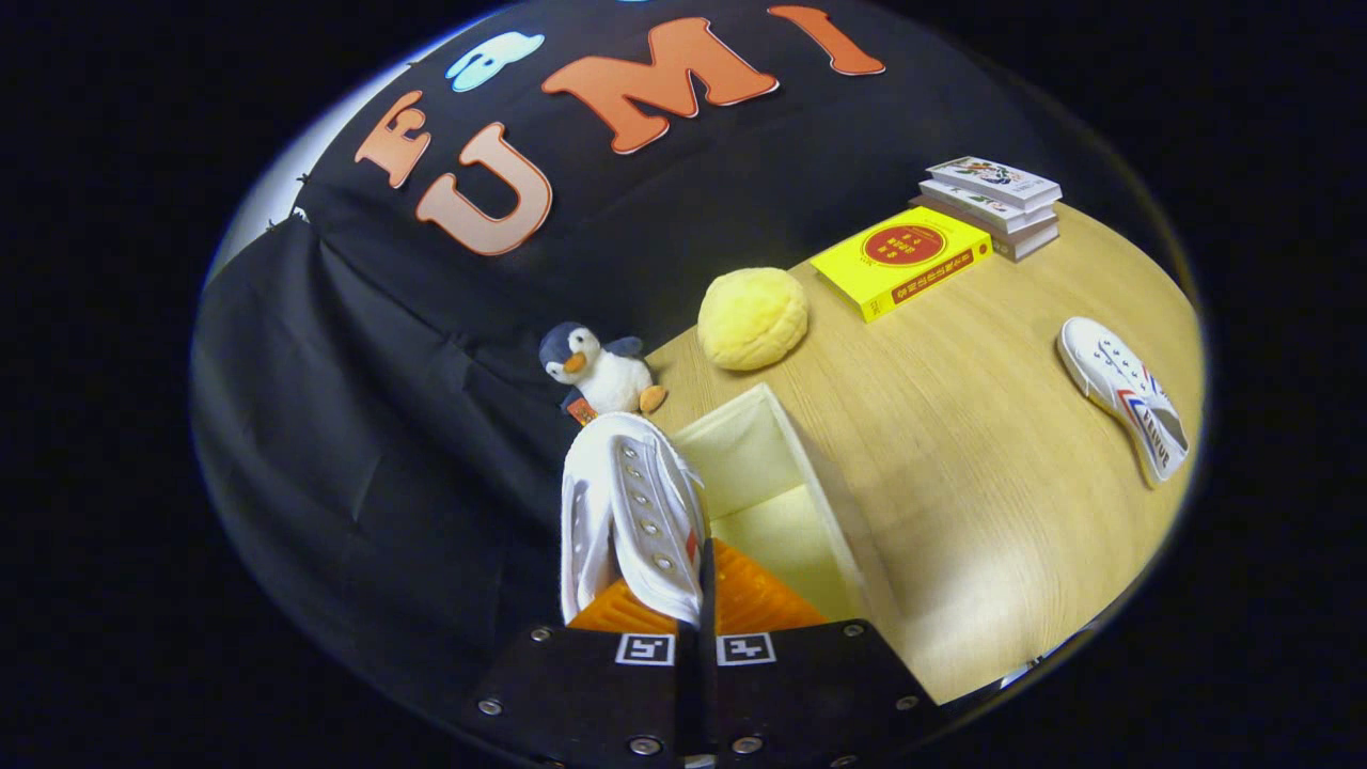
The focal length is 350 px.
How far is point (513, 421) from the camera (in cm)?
88.1
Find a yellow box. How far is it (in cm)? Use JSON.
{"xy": [918, 247], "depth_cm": 38.7}
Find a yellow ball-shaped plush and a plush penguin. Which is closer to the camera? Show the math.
Yellow ball-shaped plush: at (752, 316), depth ≈ 41.9 cm
Plush penguin: at (600, 370), depth ≈ 54.0 cm
Comparison: 41.9 < 54.0
Closer to the camera: yellow ball-shaped plush
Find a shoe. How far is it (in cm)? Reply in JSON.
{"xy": [628, 495], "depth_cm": 13.0}
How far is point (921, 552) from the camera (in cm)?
22.8
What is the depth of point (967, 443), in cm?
25.6
